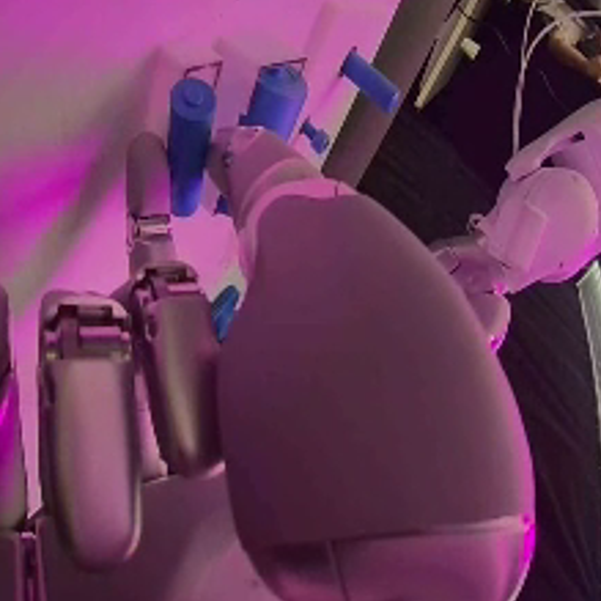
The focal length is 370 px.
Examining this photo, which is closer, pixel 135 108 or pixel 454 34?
pixel 135 108

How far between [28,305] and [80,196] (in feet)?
0.141

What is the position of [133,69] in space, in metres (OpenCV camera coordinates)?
(-0.051, -0.058, 0.098)

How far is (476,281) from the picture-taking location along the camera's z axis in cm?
35.4

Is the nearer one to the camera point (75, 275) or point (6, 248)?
point (6, 248)

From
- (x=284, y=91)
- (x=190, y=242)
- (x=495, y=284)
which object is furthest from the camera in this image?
(x=495, y=284)

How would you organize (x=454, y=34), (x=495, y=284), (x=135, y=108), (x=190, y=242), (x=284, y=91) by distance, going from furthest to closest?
1. (x=454, y=34)
2. (x=495, y=284)
3. (x=190, y=242)
4. (x=284, y=91)
5. (x=135, y=108)

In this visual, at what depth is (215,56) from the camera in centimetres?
11.3

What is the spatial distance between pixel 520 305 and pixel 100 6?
2.444 metres

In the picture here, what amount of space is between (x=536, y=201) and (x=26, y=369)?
39.9 cm

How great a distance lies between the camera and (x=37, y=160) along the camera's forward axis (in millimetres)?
85

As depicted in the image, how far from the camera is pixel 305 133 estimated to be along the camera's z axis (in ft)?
0.797

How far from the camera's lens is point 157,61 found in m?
0.105

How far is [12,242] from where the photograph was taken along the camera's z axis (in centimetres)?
9.3

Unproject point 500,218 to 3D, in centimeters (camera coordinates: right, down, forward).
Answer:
(19.8, -5.9, 33.7)

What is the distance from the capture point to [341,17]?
0.197 metres

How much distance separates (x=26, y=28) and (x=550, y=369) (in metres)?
2.453

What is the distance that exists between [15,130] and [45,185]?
22mm

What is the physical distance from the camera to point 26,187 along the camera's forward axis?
0.087 meters

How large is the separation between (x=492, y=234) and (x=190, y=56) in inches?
12.86

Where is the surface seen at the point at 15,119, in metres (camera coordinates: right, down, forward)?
(-0.072, -0.037, 0.071)

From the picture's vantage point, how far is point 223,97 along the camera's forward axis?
12.6 cm
